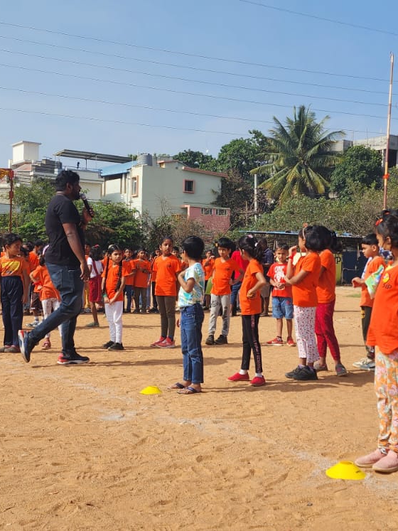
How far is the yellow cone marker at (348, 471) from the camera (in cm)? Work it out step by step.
Opposite edges: (325, 473), (365, 473)
True size across the view ≈ 23.8 cm
Apparent size = 365 − 325 = 40 px
Focal length ≈ 720 px
Distance from the camera = focal length × true size ÷ apparent size = 720 × 23.8 ÷ 40 = 428.4 cm
